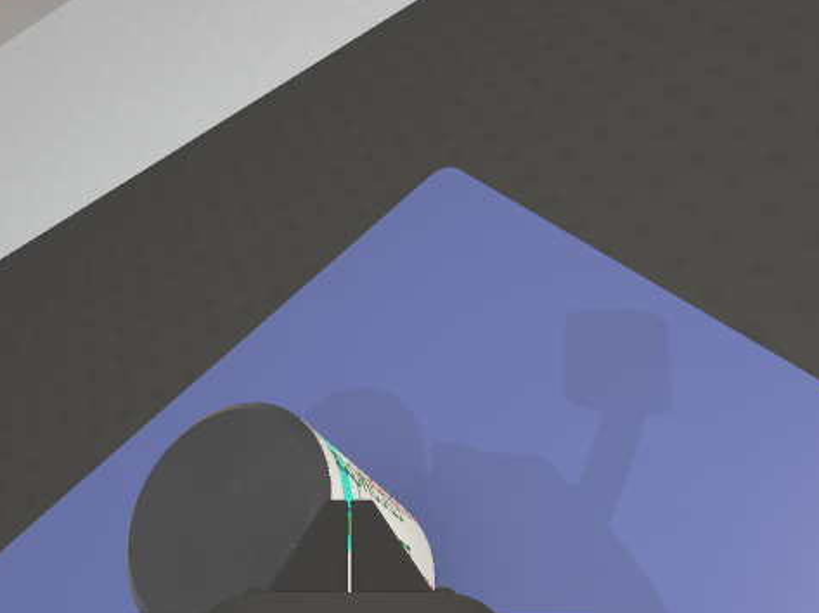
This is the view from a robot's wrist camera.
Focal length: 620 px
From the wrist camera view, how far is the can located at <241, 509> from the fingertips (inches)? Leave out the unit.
1.5

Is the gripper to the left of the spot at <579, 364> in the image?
yes

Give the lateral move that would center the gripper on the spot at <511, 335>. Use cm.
right by 8.2

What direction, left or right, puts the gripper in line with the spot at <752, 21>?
right

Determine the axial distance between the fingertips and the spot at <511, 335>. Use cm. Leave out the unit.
14.4

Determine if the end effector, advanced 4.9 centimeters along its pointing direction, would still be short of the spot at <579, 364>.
yes

